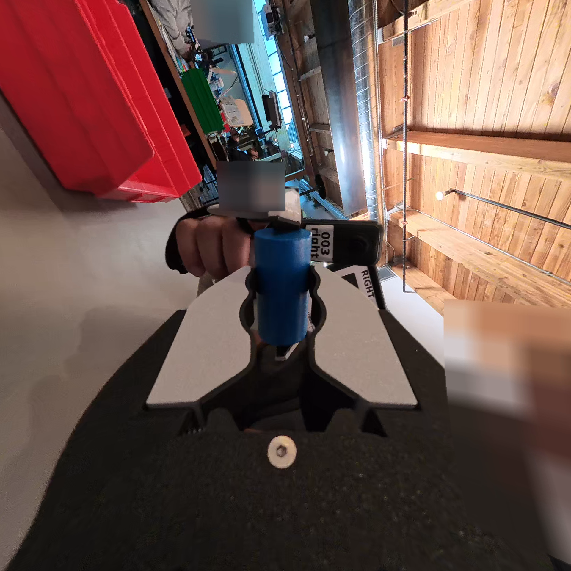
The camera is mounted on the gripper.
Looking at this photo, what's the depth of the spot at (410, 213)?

4.223 metres

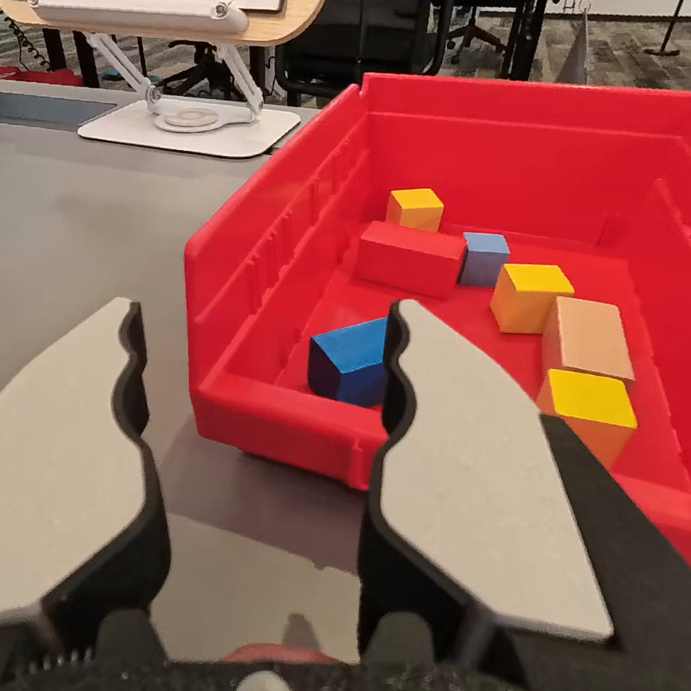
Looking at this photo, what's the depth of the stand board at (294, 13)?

0.429 metres

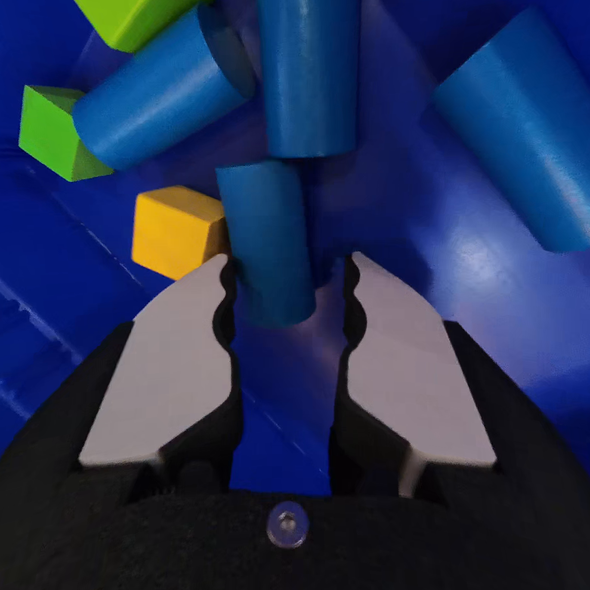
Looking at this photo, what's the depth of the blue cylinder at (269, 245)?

0.122 metres

